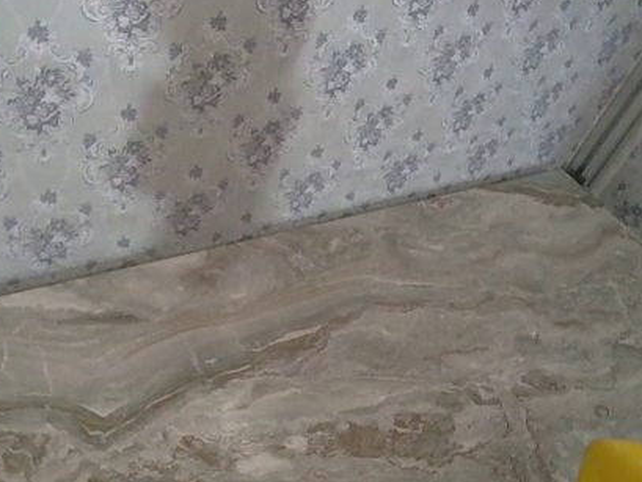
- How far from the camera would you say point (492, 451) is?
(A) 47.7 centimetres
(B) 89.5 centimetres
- (A) 47.7 centimetres
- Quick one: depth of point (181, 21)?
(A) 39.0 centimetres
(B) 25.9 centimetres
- (A) 39.0 centimetres
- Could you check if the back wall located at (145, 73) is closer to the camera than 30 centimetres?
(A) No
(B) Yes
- (A) No
